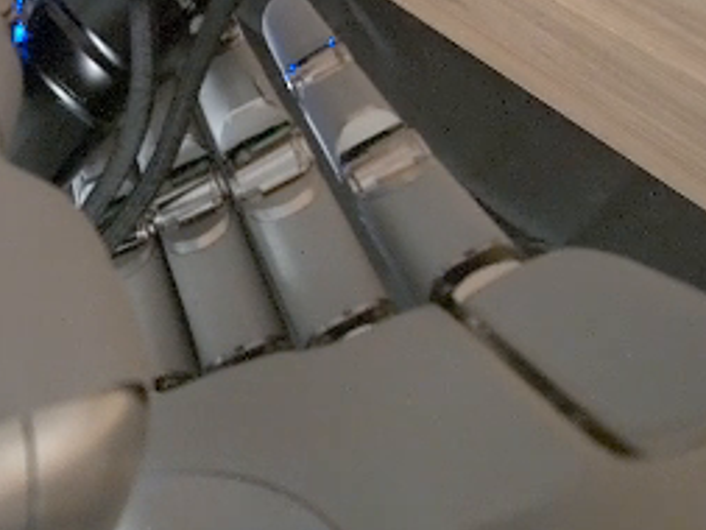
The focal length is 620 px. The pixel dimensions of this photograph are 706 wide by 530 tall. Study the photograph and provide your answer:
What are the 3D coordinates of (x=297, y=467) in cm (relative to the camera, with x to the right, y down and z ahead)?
(-0.6, 1.7, 6.1)

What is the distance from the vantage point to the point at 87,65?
10.0cm

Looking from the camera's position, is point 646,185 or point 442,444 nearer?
point 442,444

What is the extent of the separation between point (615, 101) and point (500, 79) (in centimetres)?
13.0

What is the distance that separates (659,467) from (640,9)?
0.967ft

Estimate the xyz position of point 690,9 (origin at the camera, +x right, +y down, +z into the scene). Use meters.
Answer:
(0.127, -0.095, 0.294)

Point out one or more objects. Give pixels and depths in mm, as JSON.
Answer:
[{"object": "flashlight", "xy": [85, 20], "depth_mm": 99}]

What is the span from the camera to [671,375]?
0.074 m

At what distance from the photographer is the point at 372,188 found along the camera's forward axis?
0.114 metres

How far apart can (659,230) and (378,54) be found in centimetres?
24.7

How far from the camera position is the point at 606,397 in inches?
2.84

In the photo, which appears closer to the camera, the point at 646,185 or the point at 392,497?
the point at 392,497

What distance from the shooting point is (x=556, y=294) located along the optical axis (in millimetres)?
81

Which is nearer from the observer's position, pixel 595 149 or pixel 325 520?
pixel 325 520

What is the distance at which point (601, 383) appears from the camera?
0.073 metres

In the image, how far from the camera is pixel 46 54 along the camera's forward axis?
0.098 m

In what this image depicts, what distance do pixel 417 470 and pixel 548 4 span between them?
35.5 cm

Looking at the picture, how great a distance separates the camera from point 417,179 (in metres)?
0.113
